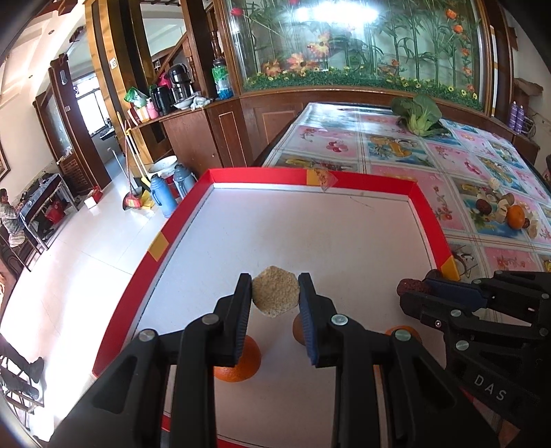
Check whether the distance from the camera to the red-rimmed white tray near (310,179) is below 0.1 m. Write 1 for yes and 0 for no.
0
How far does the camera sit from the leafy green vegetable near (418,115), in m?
~0.336 m
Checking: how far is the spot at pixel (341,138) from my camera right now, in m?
~0.375 m
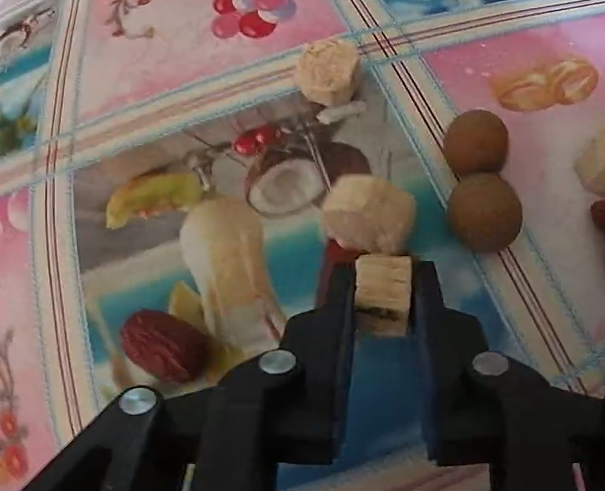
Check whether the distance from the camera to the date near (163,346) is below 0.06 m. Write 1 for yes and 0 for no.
0
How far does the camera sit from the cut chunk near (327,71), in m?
~0.147 m
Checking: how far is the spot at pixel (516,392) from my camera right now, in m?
~0.070 m
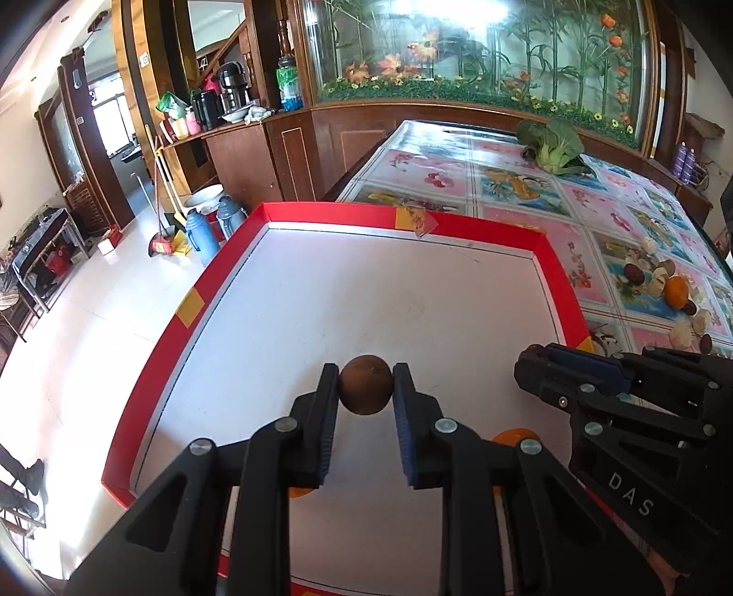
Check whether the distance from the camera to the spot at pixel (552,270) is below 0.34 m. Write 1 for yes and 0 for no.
1
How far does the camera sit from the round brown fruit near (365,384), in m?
~0.106 m
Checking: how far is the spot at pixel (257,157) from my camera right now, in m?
~1.218 m
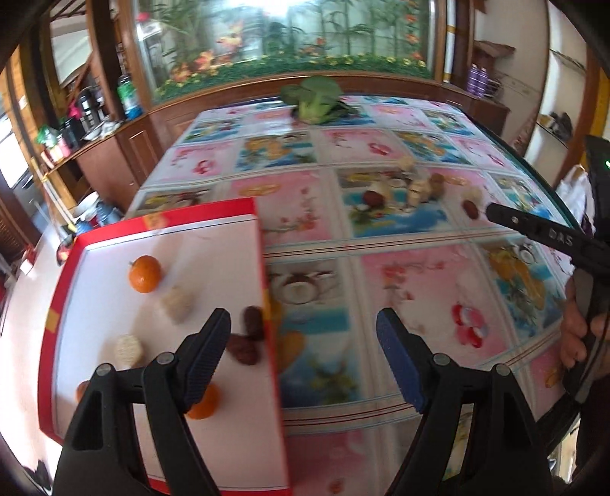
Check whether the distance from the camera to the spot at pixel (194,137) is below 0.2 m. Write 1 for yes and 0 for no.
0
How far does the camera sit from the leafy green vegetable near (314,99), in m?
~0.380 m
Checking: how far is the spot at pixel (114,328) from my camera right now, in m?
~0.161 m
